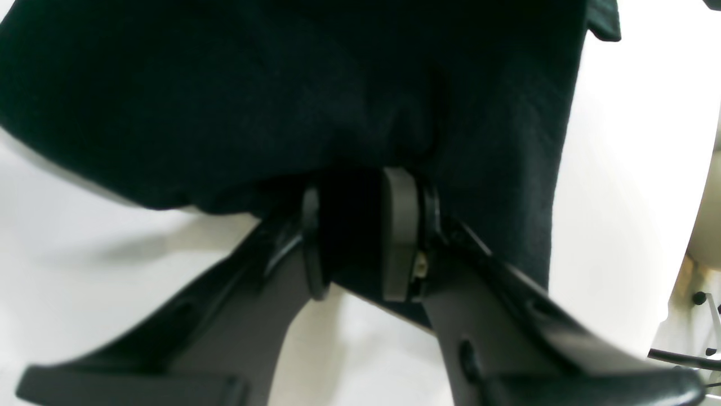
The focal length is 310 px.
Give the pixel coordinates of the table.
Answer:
[112,282]

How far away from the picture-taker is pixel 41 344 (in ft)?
0.290

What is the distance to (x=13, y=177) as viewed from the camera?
85mm

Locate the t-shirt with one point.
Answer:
(281, 101)

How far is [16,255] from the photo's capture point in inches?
3.37

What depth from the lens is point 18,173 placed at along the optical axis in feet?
0.282

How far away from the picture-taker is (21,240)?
0.086m

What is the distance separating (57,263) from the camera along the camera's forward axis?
3.52 inches

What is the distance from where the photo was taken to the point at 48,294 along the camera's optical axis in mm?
88

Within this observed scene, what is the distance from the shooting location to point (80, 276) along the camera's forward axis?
9.1cm

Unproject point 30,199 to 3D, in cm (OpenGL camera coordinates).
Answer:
(-9.8, 0.2, -8.7)
